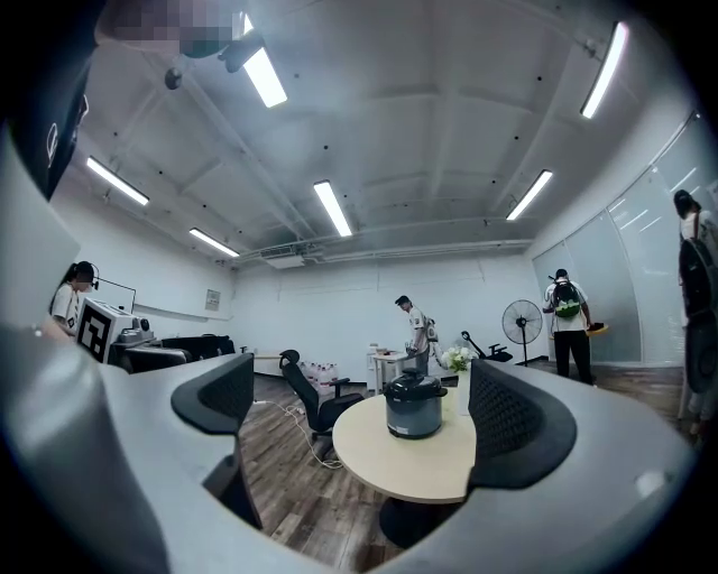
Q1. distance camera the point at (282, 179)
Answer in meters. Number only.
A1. 2.61

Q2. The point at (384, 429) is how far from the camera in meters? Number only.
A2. 0.64

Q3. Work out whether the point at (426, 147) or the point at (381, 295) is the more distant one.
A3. point at (381, 295)

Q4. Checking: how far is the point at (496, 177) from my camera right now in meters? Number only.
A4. 2.57

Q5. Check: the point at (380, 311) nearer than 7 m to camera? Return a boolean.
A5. True

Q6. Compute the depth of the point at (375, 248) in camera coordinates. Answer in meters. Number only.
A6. 4.26

